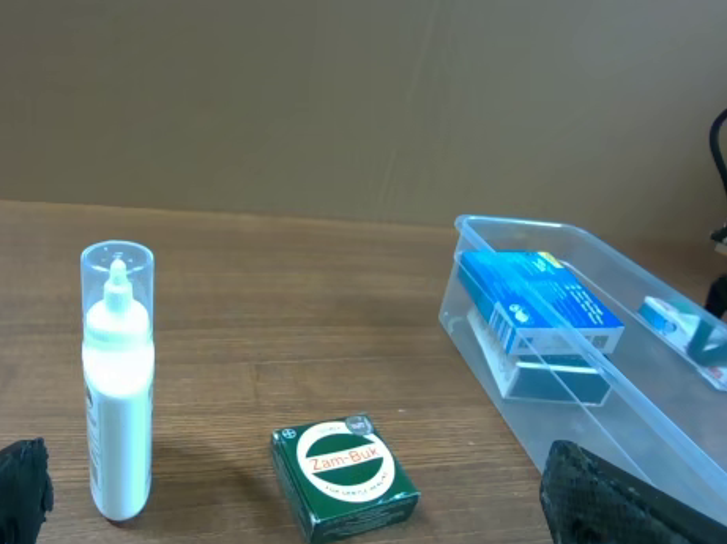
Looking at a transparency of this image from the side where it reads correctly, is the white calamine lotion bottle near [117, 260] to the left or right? left
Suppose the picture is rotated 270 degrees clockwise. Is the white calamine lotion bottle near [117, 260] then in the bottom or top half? bottom
